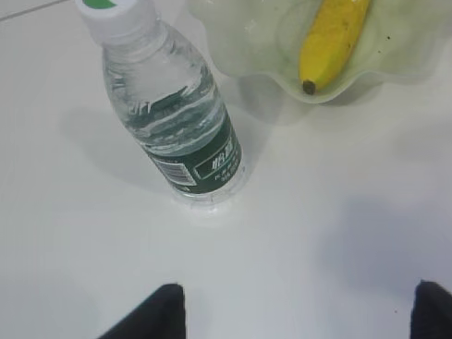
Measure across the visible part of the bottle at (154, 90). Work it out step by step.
Real size ≈ 5.5 cm
Edges: (114, 108), (208, 67)
Size in pixels = √((208 − 114)² + (108 − 67)²) = 103 px
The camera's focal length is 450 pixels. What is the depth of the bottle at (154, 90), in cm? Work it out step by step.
Depth = focal length × real size / size in pixels = 450 × 5.5 / 103 = 24.0 cm
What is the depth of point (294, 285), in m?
0.314
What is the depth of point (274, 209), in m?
0.341
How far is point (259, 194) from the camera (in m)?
0.347
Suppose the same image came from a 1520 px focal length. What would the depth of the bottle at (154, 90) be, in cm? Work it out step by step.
Depth = focal length × real size / size in pixels = 1520 × 5.5 / 103 = 81.2 cm
